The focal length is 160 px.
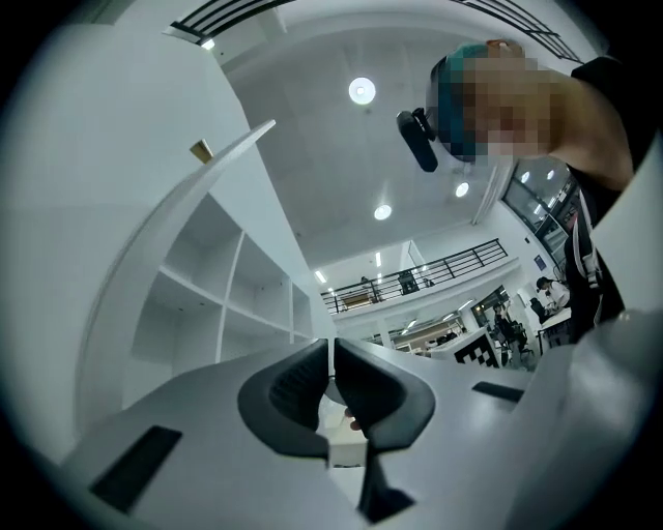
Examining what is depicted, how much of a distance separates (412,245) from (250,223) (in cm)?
667.4

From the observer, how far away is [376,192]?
16.162ft

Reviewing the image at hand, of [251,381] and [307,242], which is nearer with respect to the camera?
[251,381]

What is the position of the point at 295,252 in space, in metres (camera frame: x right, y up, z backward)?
(-0.467, 0.148, -2.050)

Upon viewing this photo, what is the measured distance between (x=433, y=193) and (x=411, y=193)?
40.52 inches

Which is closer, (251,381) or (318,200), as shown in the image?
(251,381)

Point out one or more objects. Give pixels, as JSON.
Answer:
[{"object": "tall white cabinet door", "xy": [113, 197]}, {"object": "small brass knob", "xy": [202, 151]}]

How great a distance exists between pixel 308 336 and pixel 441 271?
617.5 centimetres

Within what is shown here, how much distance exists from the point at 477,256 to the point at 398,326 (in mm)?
4341

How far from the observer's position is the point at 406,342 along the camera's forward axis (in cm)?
588.7

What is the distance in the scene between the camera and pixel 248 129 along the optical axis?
1348 millimetres

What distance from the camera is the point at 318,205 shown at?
5049 mm

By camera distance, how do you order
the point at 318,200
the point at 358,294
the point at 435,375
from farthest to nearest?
the point at 358,294
the point at 318,200
the point at 435,375

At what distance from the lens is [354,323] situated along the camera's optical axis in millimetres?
4575

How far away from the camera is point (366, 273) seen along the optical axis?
21.405 feet

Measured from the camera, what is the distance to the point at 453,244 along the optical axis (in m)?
5.681

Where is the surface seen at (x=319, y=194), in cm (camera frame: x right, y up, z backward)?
(-35.7, 221.1, -474.6)

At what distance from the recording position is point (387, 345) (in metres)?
4.064
